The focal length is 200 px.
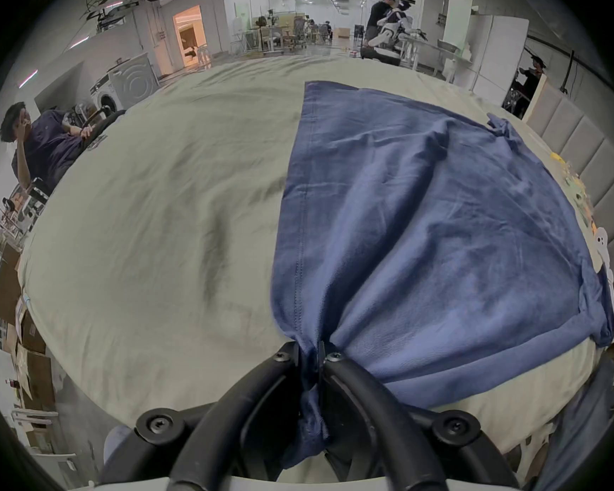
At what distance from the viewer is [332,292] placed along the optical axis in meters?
0.125

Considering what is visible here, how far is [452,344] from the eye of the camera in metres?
0.105

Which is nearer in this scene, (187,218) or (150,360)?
(150,360)

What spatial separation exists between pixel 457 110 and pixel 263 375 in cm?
65.8

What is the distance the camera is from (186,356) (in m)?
0.116

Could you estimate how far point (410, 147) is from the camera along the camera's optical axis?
197 mm

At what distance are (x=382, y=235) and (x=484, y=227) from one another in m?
0.128

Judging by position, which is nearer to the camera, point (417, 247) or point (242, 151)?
point (417, 247)

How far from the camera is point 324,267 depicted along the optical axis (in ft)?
0.447

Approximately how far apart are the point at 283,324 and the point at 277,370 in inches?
1.82

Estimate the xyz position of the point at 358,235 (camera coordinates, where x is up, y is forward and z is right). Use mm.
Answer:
(8, 144, 38)

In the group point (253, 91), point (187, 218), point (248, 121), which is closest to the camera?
point (187, 218)

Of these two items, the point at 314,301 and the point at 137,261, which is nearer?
the point at 314,301

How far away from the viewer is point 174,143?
9.83 inches

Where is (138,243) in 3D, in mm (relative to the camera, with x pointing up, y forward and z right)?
(4, 161, -174)

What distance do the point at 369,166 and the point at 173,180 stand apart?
0.731 ft

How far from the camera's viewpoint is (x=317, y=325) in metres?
0.113

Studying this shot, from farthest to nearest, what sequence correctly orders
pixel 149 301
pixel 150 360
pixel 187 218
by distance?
1. pixel 187 218
2. pixel 149 301
3. pixel 150 360

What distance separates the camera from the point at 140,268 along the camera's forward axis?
0.147 m

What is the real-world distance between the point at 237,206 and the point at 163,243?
80 mm

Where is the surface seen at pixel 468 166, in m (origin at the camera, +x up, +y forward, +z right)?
(0.108, 0.198, 0.212)

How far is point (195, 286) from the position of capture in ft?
0.456

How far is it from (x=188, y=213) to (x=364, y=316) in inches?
7.05
